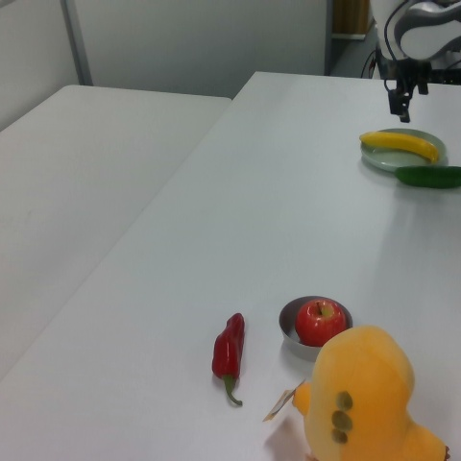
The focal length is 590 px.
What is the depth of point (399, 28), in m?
1.05
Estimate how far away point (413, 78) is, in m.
1.27
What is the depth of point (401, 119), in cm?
131.3
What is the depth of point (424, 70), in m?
1.32
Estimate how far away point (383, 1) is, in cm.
110.3
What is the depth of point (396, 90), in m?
1.25
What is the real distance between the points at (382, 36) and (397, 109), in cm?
17.5
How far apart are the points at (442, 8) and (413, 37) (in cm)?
7.0
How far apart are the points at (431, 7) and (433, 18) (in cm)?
3.4
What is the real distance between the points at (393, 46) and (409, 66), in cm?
6.6
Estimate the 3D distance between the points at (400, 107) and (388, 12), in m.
0.22
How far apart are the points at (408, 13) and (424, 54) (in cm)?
7.6
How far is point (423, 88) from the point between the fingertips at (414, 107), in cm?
4.7
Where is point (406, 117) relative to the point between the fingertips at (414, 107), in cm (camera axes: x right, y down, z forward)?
-2.8, 3.0, -3.2
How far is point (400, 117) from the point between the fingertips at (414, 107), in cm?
6.0
